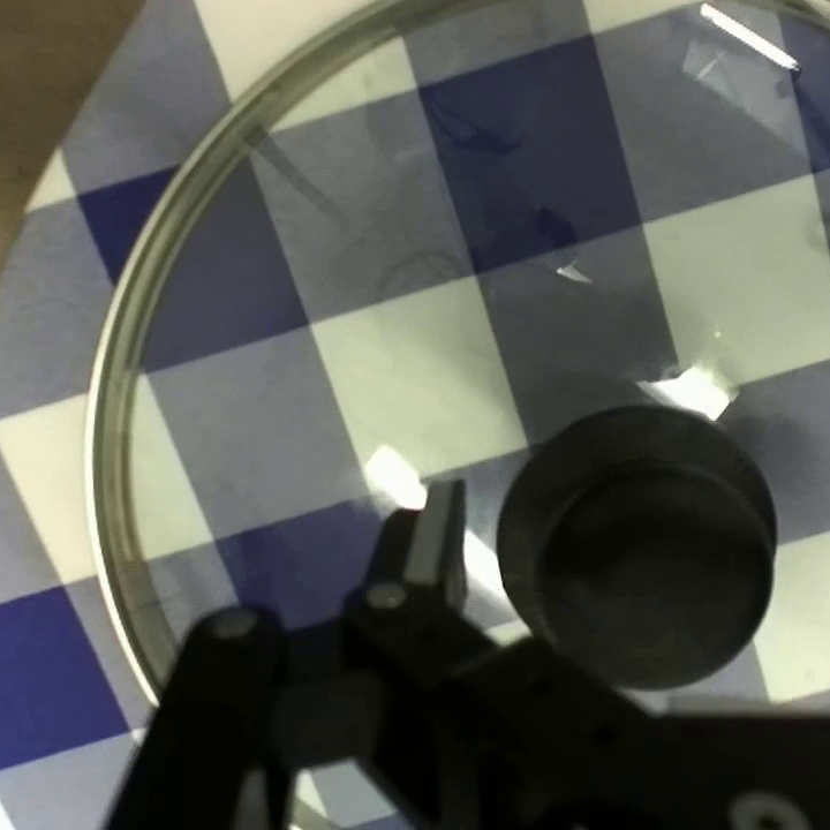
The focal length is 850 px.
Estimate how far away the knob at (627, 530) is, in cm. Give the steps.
Physical span ~ 5.4 cm
Edge pixels: (527, 464), (762, 620)
Apparent span = sqrt((762 - 527)**2 + (620 - 464)**2) = 282 px
Depth = focal length * physical span / apparent span = 850 * 5.4 / 282 = 16.3 cm
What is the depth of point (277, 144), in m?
0.186
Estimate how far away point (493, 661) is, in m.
0.096
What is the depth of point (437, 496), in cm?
14.6
